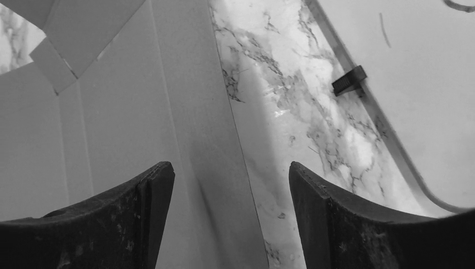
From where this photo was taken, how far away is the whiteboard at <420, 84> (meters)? 0.18m.
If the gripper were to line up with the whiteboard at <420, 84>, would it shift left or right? Right, judging by the image.
